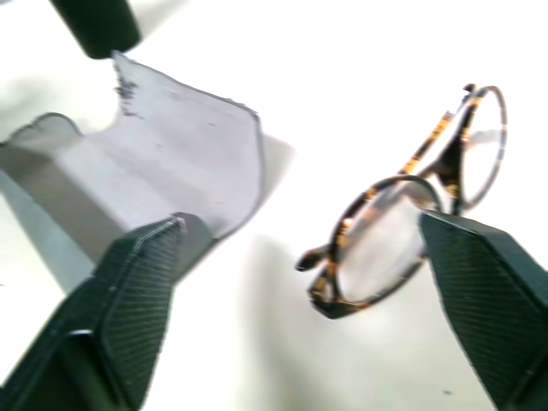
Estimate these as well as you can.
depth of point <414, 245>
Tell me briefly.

Roughly 14.4cm from the viewpoint.

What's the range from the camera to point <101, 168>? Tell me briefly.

Point <101, 168> sits about 22.3cm away.

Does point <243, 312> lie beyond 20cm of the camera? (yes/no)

No.

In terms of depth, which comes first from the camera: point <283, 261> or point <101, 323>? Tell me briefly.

Point <101, 323> is nearer the lens.

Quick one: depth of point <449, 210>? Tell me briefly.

Roughly 15.2cm.

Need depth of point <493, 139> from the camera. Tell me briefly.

I'd say 17.2cm.

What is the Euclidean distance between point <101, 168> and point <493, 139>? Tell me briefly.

Just about 23.2cm.

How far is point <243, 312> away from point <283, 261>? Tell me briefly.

About 2.8cm, straight-line.

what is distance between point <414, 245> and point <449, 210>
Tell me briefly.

Straight line: 2.5cm.

